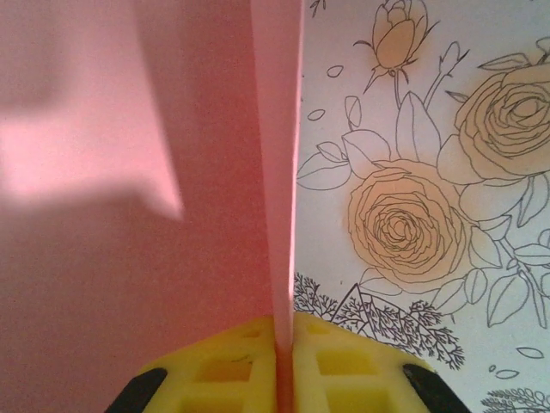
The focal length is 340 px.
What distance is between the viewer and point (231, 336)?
0.252ft

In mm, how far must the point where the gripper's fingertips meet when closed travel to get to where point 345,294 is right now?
41

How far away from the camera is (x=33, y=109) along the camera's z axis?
0.307 feet

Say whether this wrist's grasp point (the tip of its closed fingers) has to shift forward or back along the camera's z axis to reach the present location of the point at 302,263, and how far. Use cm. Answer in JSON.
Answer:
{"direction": "forward", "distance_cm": 4.5}

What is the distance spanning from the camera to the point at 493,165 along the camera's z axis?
8.5 centimetres

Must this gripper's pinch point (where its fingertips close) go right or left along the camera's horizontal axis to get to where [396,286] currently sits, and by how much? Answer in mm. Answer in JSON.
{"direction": "right", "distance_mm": 38}

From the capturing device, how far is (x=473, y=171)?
89 mm

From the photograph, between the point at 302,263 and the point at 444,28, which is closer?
the point at 444,28

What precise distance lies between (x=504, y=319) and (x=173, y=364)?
8.7 cm

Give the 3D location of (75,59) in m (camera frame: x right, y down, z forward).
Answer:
(-0.057, -0.041, 0.093)

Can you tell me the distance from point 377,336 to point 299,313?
4.7 centimetres

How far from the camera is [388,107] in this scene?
10.0 centimetres

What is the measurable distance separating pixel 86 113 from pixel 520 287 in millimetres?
128

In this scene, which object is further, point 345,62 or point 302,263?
point 302,263

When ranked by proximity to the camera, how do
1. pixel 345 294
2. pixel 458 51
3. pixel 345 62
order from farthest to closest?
pixel 345 294 > pixel 345 62 > pixel 458 51

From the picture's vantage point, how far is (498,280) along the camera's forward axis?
9.0cm

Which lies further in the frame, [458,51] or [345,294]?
[345,294]

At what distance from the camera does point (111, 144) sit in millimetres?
96

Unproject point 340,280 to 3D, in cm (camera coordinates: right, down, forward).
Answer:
(2.4, 2.8, 12.7)

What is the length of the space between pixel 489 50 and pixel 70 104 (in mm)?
111

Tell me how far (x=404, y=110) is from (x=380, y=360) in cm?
6.8

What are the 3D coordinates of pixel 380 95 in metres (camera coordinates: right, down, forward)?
(0.031, -0.034, 0.101)

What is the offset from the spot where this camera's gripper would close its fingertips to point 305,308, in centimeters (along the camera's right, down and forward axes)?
(1.0, 0.9, 4.9)

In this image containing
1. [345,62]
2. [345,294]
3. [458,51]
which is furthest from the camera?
[345,294]

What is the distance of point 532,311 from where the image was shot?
3.41 inches

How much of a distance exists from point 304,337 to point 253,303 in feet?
0.109

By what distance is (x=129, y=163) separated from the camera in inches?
3.81
